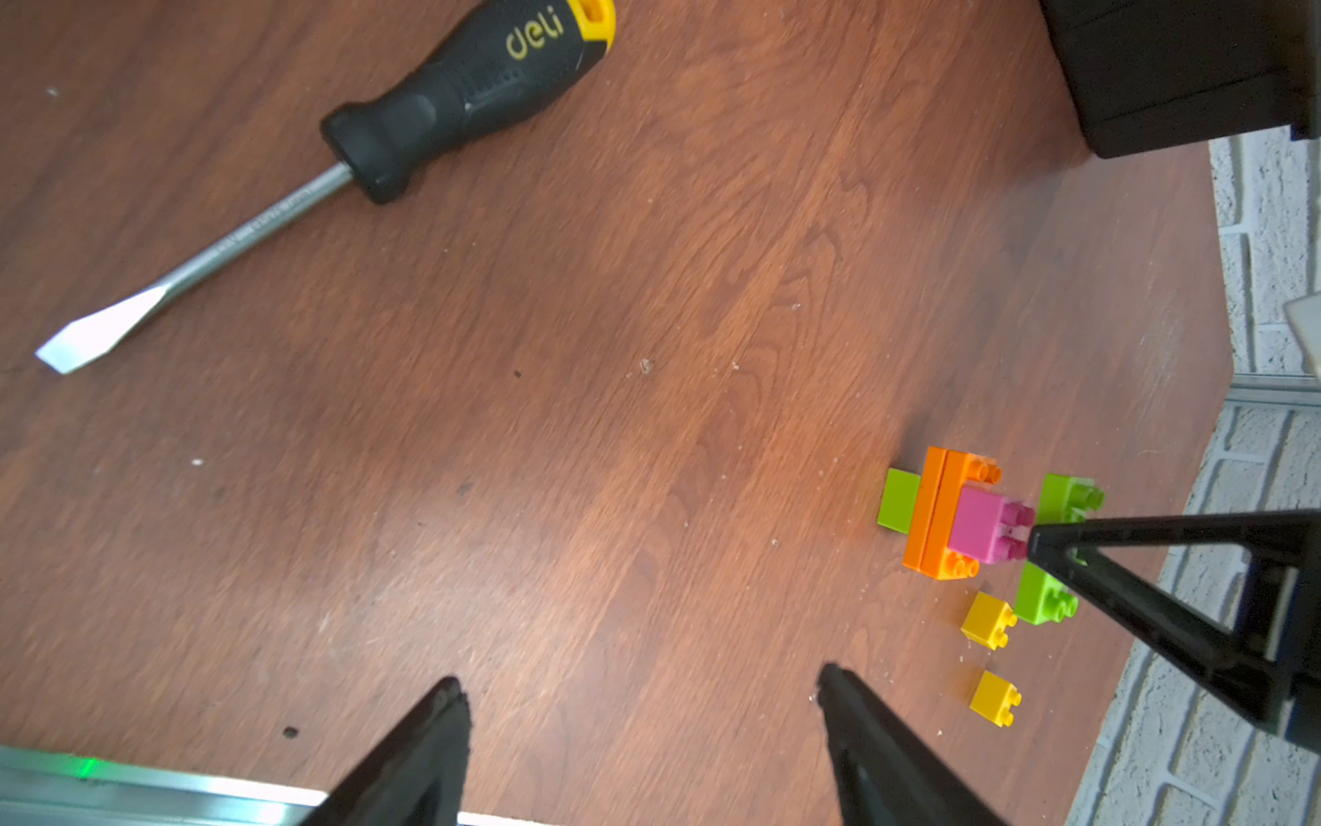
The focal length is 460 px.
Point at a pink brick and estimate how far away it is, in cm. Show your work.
Location: (993, 520)
Endpoints: (984, 561), (1000, 494)
Size in the image = sqrt((1000 - 984)^2 + (561 - 494)^2) = 69 px
Actual size: about 3.2 cm
Distance from the camera = focal length * actual size / size in the image = 460 * 3.2 / 69 = 21.3 cm
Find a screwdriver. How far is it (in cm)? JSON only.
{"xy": [520, 49], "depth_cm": 12.5}
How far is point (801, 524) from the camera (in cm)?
24.2
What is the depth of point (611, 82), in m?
0.163
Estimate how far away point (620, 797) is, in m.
0.212
